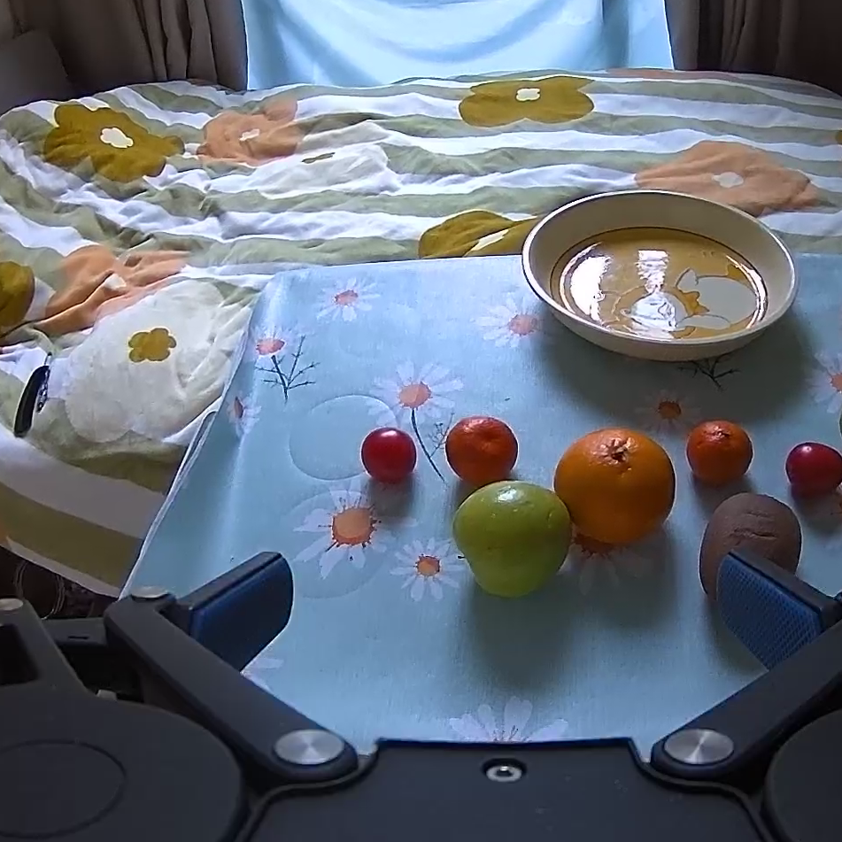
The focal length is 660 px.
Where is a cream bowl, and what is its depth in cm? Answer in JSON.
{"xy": [570, 227], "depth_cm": 50.3}
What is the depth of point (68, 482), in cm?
67.6
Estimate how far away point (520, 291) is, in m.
0.484
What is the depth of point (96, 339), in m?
0.765
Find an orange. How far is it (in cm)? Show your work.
Position in the image: (614, 479)
Opposite edges: (588, 434), (646, 534)
Apparent size = √((646 - 588)² + (534 - 434)²) = 116 px
True size ≈ 5.7 cm
Distance = focal length · true size / apparent size = 660 · 5.7 / 116 = 32.4 cm
